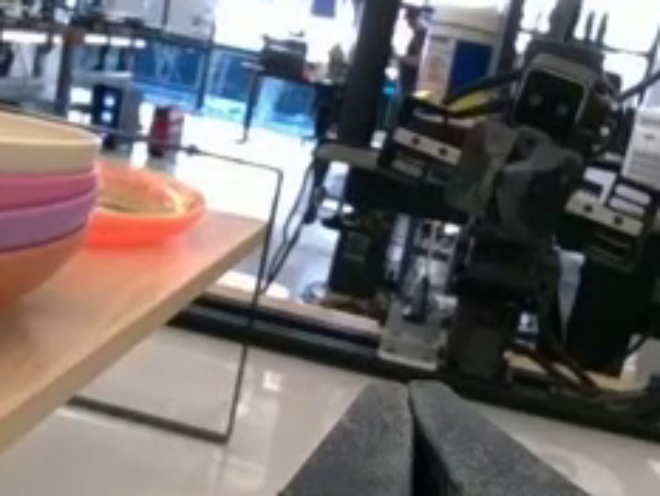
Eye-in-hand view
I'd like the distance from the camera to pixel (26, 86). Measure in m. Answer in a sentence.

From the viewpoint of this photo, pixel (26, 86) is 4.77 m away.

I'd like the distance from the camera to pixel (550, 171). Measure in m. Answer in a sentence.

From the viewpoint of this photo, pixel (550, 171) is 0.59 m away.

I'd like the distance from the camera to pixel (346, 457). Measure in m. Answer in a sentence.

From the viewpoint of this photo, pixel (346, 457) is 0.08 m away.

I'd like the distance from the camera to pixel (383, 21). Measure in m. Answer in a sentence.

From the viewpoint of this photo, pixel (383, 21) is 1.18 m away.

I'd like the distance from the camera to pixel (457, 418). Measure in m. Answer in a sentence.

From the viewpoint of this photo, pixel (457, 418) is 0.09 m away.

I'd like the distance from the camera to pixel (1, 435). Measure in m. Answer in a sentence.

From the viewpoint of this photo, pixel (1, 435) is 0.24 m away.

